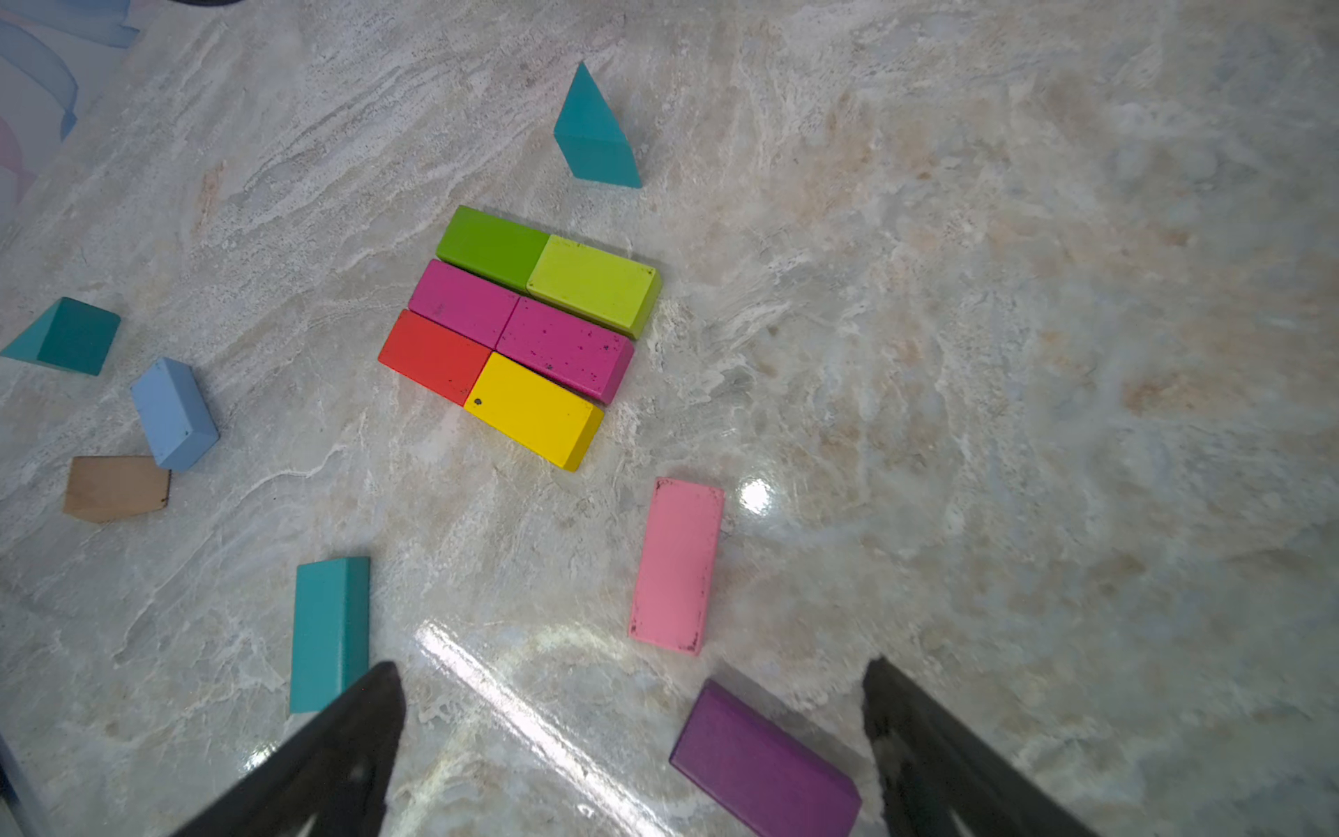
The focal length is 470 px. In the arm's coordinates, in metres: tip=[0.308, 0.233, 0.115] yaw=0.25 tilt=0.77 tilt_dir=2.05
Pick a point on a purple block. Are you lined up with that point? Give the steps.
Purple block: pixel (788, 794)
Spot straight below the gripper: (693, 630)
Gap right in the picture ≈ 0.032 m
Gap up in the picture ≈ -0.048 m
Picture right, in the arm's axes = (cos(yaw), sin(yaw)) = (cos(0.25), sin(0.25)) = (0.969, 0.247)
Picture up, in the arm's axes = (-sin(yaw), cos(yaw)) = (-0.247, 0.969)
Move = gap right × picture right + gap up × picture up = 0.032 × (0.969, 0.247) + (-0.048) × (-0.247, 0.969) = (0.043, -0.039) m
Target = tip + move = (0.308, 0.233) + (0.043, -0.039) = (0.351, 0.194) m
Length of the move = √(0.043² + (-0.039)²) = 0.058 m
Lined up (within 0.02 m)? 0.058 ≥ 0.02, so no
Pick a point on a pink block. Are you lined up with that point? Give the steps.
Pink block: pixel (671, 594)
Spot straight below the gripper: (693, 630)
Gap right in the picture ≈ -0.008 m
Gap up in the picture ≈ 0.011 m
Picture right, in the arm's axes = (cos(yaw), sin(yaw)) = (cos(0.25), sin(0.25)) = (0.969, 0.247)
Picture up, in the arm's axes = (-sin(yaw), cos(yaw)) = (-0.247, 0.969)
Move = gap right × picture right + gap up × picture up = -0.008 × (0.969, 0.247) + 0.011 × (-0.247, 0.969) = (-0.010, 0.009) m
Target = tip + move = (0.308, 0.233) + (-0.010, 0.009) = (0.298, 0.242) m
Length of the move = √((-0.010)² + 0.009²) = 0.013 m
Lined up (within 0.02 m)? 0.013 < 0.02, so yes
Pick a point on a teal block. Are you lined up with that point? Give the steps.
Teal block: pixel (332, 582)
Spot straight below the gripper: (693, 630)
Gap right in the picture ≈ -0.168 m
Gap up in the picture ≈ 0.013 m
Picture right, in the arm's axes = (cos(yaw), sin(yaw)) = (cos(0.25), sin(0.25)) = (0.969, 0.247)
Picture up, in the arm's axes = (-sin(yaw), cos(yaw)) = (-0.247, 0.969)
Move = gap right × picture right + gap up × picture up = -0.168 × (0.969, 0.247) + 0.013 × (-0.247, 0.969) = (-0.166, -0.029) m
Target = tip + move = (0.308, 0.233) + (-0.166, -0.029) = (0.142, 0.204) m
Length of the move = √((-0.166)² + (-0.029)²) = 0.169 m
Lined up (within 0.02 m)? 0.169 ≥ 0.02, so no
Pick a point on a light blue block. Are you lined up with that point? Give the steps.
Light blue block: pixel (174, 413)
Spot straight below the gripper: (693, 630)
Gap right in the picture ≈ -0.293 m
Gap up in the picture ≈ 0.097 m
Picture right, in the arm's axes = (cos(yaw), sin(yaw)) = (cos(0.25), sin(0.25)) = (0.969, 0.247)
Picture up, in the arm's axes = (-sin(yaw), cos(yaw)) = (-0.247, 0.969)
Move = gap right × picture right + gap up × picture up = -0.293 × (0.969, 0.247) + 0.097 × (-0.247, 0.969) = (-0.308, 0.022) m
Target = tip + move = (0.308, 0.233) + (-0.308, 0.022) = (0.000, 0.255) m
Length of the move = √((-0.308)² + 0.022²) = 0.309 m
Lined up (within 0.02 m)? 0.309 ≥ 0.02, so no
